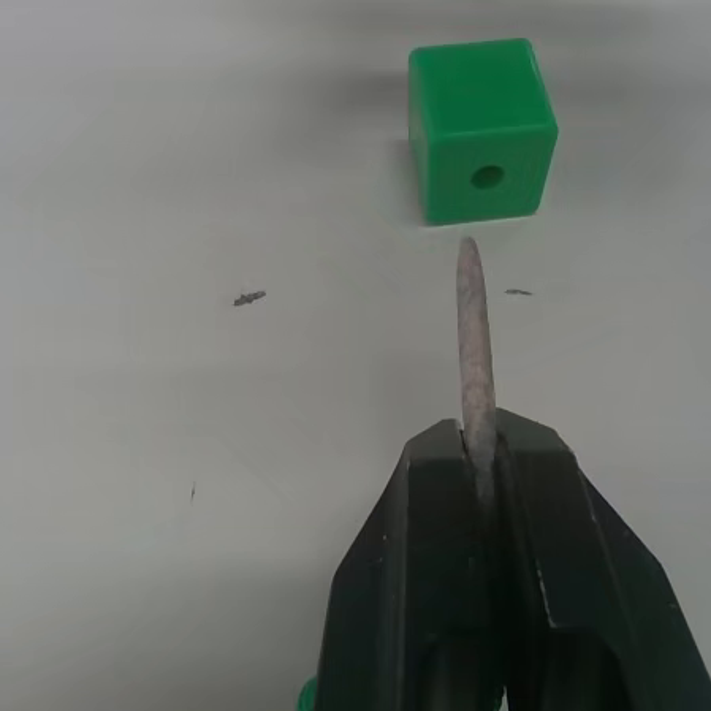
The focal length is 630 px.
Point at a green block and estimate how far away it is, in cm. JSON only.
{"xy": [482, 130], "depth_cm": 13.2}
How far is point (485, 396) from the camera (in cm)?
9.2
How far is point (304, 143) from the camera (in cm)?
16.7
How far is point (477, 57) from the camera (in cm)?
14.0
